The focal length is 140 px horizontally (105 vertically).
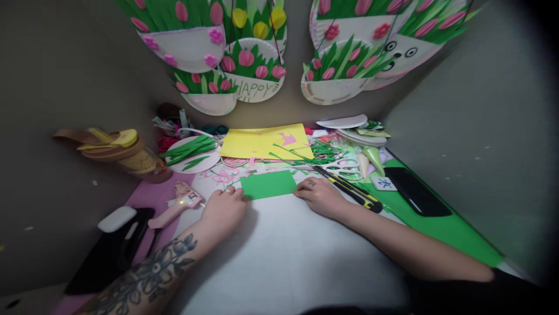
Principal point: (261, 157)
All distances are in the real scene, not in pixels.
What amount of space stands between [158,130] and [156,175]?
0.805 ft

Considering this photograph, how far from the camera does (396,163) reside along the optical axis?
43.4 centimetres

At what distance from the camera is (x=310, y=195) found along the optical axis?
0.293m

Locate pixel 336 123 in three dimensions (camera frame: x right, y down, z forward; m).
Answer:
(0.273, -0.166, 0.502)

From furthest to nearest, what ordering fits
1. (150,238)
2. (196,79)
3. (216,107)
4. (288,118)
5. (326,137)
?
(288,118) → (326,137) → (216,107) → (196,79) → (150,238)

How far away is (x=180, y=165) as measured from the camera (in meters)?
0.414

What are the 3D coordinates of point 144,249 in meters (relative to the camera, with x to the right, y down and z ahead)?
(-0.224, 0.234, 0.262)

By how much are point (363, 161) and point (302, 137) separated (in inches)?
8.44

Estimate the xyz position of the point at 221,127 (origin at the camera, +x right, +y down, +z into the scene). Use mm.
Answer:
(-155, -153, 531)

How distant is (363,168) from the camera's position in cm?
40.6

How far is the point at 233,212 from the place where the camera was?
24.1 centimetres

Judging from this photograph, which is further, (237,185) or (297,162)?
(297,162)

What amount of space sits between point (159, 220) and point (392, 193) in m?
0.564

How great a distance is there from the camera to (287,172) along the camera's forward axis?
0.406m

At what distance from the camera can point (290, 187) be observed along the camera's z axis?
14.53 inches

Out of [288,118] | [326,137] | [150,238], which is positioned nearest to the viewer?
[150,238]

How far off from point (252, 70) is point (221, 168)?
35.7 cm

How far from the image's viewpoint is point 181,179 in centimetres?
38.8

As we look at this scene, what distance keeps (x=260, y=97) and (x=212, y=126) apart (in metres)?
0.238

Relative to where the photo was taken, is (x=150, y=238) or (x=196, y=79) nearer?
(x=150, y=238)

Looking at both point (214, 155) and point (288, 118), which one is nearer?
point (214, 155)

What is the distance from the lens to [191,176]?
15.58 inches

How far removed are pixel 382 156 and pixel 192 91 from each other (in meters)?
0.628
